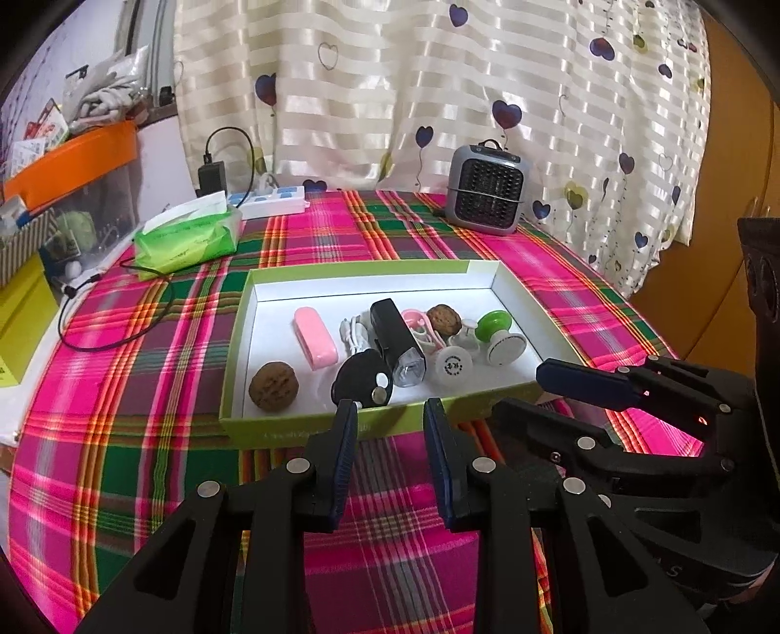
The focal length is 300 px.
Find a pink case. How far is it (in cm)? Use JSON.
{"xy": [316, 337], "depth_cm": 20.2}
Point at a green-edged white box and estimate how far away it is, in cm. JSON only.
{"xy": [351, 273], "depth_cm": 26.2}
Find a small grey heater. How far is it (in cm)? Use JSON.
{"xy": [485, 193], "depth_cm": 39.3}
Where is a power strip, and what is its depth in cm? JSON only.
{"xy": [271, 203], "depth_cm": 40.4}
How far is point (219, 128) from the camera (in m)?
0.361
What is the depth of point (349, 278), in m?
0.265
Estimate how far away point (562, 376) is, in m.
0.137
